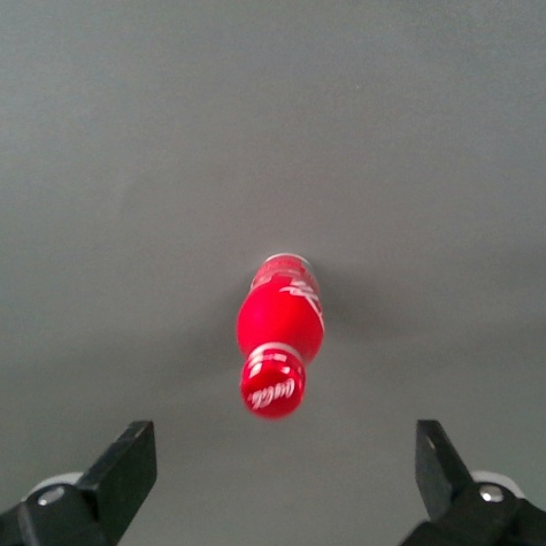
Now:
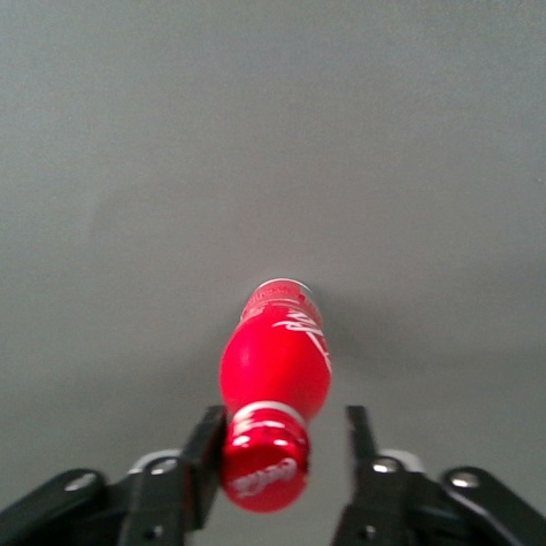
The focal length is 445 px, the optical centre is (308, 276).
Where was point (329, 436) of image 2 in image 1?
[322, 388]
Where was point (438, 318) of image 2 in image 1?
[417, 291]
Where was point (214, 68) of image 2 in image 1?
[232, 70]
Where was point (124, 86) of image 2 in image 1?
[153, 83]
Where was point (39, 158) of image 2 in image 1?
[76, 144]
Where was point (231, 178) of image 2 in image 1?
[244, 167]
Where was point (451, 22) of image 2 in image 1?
[437, 37]
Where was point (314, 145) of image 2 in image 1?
[317, 140]
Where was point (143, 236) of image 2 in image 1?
[166, 214]
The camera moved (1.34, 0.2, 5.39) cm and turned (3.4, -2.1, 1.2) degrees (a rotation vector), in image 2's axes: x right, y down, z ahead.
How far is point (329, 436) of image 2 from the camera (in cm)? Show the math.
In image 1: (322, 388)
Lens distortion: small
With the camera's turn undone = (322, 388) rotated by (-3.4, 2.1, -1.2) degrees = (341, 416)
Shift in y = 416 - 436 = -20 px
Pixels from centre = 416 - 276 = 140 px
Depth = (focal length * move down - pixels from centre * move ahead) / shift = (445 * 0.2 - 140 * 5.39) / (-20) = (89 - 754.6) / (-20) = -665.6 / (-20) = 33.3 cm
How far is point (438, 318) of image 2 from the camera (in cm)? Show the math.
In image 1: (417, 291)
Lens distortion: small
With the camera's turn undone = (417, 291) rotated by (-3.4, 2.1, -1.2) degrees = (435, 315)
Shift in x = 435 - 438 = -3 px, too small to triangulate
Estimated depth ≈ 31.9 cm
